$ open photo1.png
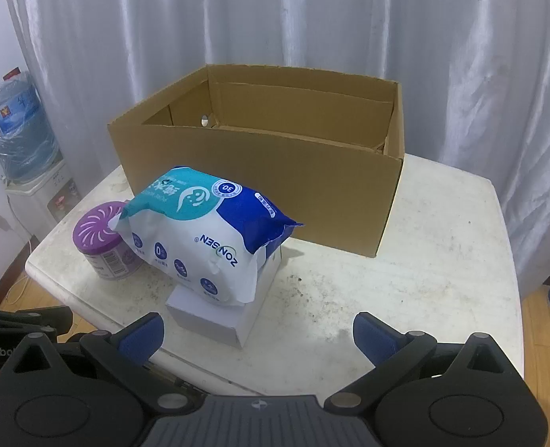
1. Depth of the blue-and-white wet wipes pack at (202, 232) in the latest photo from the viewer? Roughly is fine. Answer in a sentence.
The blue-and-white wet wipes pack at (202, 232) in the latest photo sits 18 centimeters from the camera.
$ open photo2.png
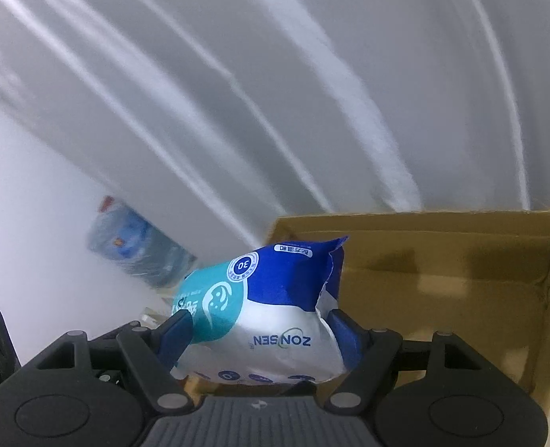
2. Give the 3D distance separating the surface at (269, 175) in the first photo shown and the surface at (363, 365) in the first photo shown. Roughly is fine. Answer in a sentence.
The actual distance between the surface at (269, 175) in the first photo shown and the surface at (363, 365) in the first photo shown is close to 18 centimeters.
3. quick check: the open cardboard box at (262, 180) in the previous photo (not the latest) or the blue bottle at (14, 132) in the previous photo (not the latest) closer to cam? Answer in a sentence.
Between the open cardboard box at (262, 180) in the previous photo (not the latest) and the blue bottle at (14, 132) in the previous photo (not the latest), the lens is nearest to the open cardboard box.
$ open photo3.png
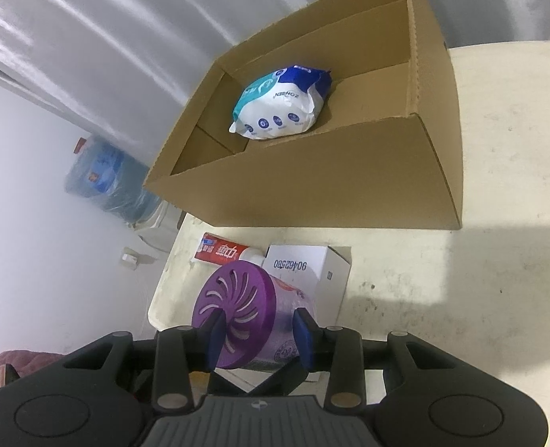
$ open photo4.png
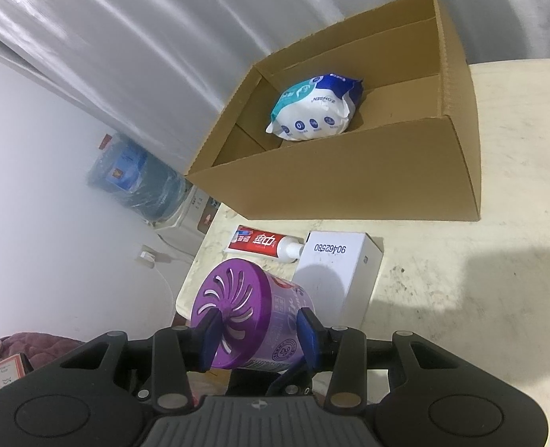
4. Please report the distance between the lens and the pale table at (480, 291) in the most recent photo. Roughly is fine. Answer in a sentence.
The camera sees the pale table at (480, 291) in the most recent photo at a depth of 16 centimeters.
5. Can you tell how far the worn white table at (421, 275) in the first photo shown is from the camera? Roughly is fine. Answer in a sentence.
Seen from the camera, the worn white table at (421, 275) in the first photo shown lies at a depth of 25 centimeters.
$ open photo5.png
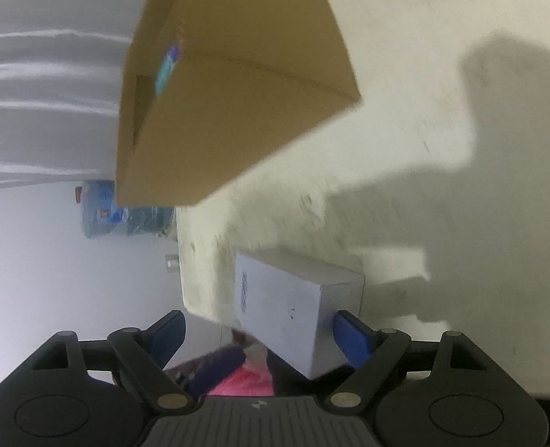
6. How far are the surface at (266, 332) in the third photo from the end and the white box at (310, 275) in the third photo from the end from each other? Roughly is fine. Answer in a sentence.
Measured point to point, the surface at (266, 332) in the third photo from the end and the white box at (310, 275) in the third photo from the end are 8 centimeters apart.
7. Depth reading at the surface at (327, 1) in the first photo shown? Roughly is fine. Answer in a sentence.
Seen from the camera, the surface at (327, 1) in the first photo shown lies at a depth of 40 centimeters.
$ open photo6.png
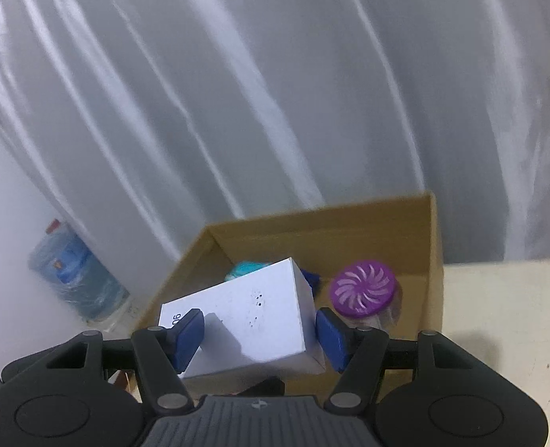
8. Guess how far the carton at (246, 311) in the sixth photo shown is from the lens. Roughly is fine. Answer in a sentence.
The camera sees the carton at (246, 311) in the sixth photo shown at a depth of 13 centimeters.
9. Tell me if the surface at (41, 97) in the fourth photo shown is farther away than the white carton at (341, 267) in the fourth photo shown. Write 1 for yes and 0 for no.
1
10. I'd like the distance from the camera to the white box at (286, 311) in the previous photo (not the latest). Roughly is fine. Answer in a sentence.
In camera coordinates, the white box at (286, 311) in the previous photo (not the latest) has a depth of 15 centimeters.
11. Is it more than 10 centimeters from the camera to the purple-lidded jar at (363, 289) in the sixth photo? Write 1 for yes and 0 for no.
1
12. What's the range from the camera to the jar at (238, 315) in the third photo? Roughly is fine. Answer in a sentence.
The jar at (238, 315) in the third photo is at a depth of 13 centimeters.
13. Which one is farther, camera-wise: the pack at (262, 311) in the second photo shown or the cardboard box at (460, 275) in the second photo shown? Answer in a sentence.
Comparing the pack at (262, 311) in the second photo shown with the cardboard box at (460, 275) in the second photo shown, the object at greater depth is the cardboard box.
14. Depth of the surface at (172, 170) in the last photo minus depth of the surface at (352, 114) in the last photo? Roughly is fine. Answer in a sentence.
Measured from the camera, the surface at (172, 170) in the last photo sits behind the surface at (352, 114) in the last photo by 16 centimeters.
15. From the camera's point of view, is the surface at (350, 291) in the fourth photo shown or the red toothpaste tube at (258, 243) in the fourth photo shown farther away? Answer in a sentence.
Between the red toothpaste tube at (258, 243) in the fourth photo shown and the surface at (350, 291) in the fourth photo shown, the greater distance from the camera belongs to the red toothpaste tube at (258, 243) in the fourth photo shown.
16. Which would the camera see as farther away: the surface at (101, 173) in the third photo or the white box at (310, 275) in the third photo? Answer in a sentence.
Looking at the surface at (101, 173) in the third photo and the white box at (310, 275) in the third photo, the one further back is the surface at (101, 173) in the third photo.
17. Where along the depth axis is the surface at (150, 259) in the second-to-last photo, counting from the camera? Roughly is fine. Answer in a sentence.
The surface at (150, 259) in the second-to-last photo appears at a camera distance of 123 centimeters.
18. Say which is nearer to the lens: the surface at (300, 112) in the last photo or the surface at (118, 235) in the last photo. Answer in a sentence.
Of the surface at (300, 112) in the last photo and the surface at (118, 235) in the last photo, nearest the camera position is the surface at (300, 112) in the last photo.
